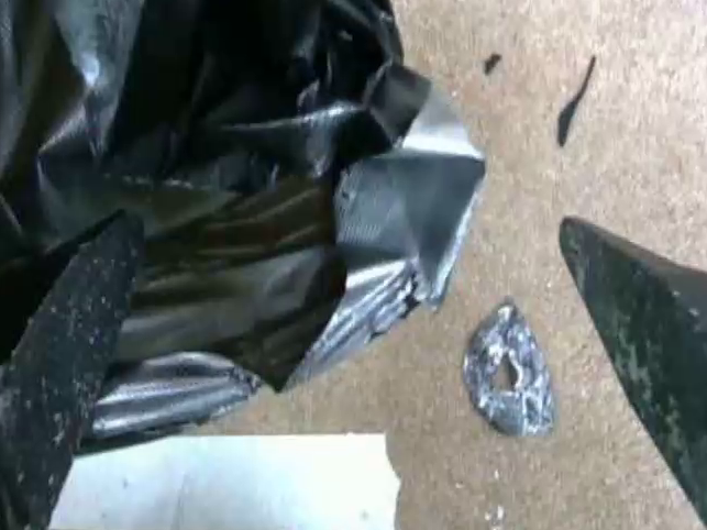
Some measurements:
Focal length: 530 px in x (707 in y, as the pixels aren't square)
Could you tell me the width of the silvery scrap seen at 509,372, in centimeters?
5.5 cm
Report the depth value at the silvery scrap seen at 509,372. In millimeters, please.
373 mm
